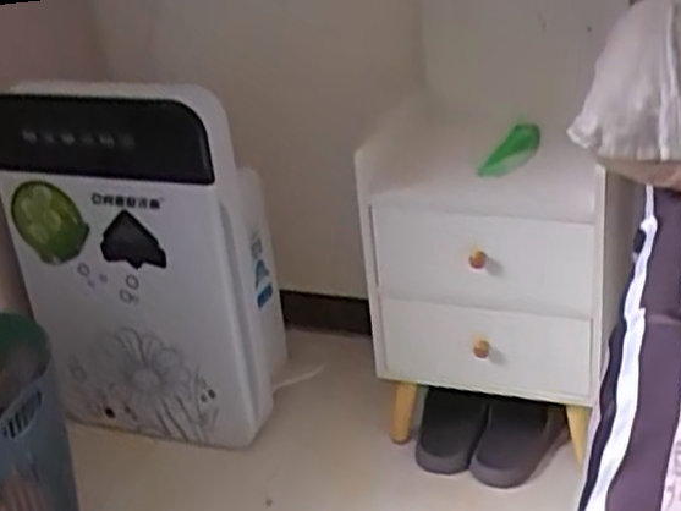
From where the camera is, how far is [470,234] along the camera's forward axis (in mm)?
1186

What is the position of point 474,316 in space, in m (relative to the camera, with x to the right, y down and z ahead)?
(0.174, 0.078, 1.253)

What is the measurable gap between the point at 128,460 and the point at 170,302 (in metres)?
0.31

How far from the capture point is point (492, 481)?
4.556 feet

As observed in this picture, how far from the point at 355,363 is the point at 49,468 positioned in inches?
19.82

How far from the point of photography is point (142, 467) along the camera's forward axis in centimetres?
149.5

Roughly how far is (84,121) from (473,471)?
28.48 inches

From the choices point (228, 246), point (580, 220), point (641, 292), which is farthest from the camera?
point (228, 246)

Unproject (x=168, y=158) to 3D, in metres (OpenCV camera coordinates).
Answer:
(-0.212, -0.120, 1.205)

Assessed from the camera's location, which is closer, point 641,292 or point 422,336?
point 641,292

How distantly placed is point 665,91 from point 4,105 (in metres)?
0.83

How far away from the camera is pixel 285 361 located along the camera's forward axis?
160.4cm

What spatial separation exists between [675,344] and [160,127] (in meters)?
0.70

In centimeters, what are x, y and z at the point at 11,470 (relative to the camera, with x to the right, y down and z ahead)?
(-37.2, 24.3, 111.4)

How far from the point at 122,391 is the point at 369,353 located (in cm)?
37.4

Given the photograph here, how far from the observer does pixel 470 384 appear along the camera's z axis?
132.8 centimetres

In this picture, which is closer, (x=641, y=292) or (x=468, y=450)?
(x=641, y=292)

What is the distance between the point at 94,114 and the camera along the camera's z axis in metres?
1.24

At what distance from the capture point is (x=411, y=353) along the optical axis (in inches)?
52.73

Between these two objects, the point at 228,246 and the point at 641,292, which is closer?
the point at 641,292

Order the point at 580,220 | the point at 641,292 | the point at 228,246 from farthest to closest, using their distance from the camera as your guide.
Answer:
the point at 228,246
the point at 580,220
the point at 641,292

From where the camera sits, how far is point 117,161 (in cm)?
124.2

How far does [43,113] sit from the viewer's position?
125.3 centimetres
